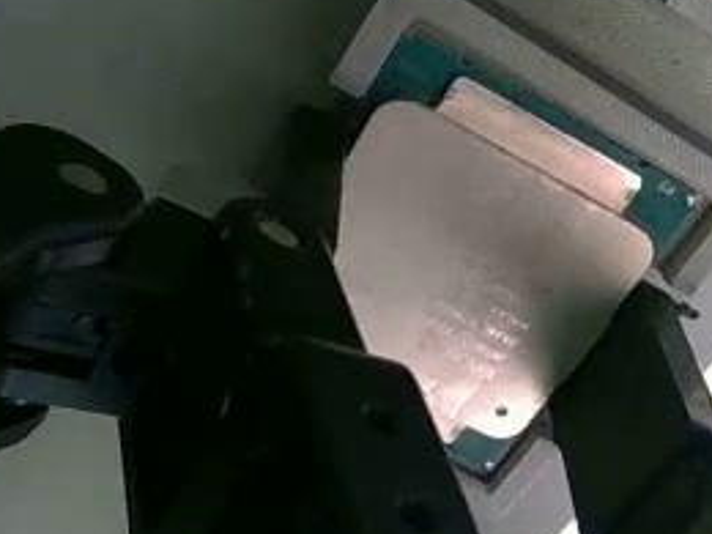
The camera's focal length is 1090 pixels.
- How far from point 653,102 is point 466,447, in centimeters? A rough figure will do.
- 6 centimeters.
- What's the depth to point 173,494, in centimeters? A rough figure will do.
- 10 centimeters.
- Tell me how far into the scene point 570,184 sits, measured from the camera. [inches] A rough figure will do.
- 6 inches.
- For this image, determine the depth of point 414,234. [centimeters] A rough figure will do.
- 14 centimeters.
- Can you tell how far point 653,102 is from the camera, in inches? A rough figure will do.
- 6 inches.
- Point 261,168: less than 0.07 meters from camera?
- Nope.
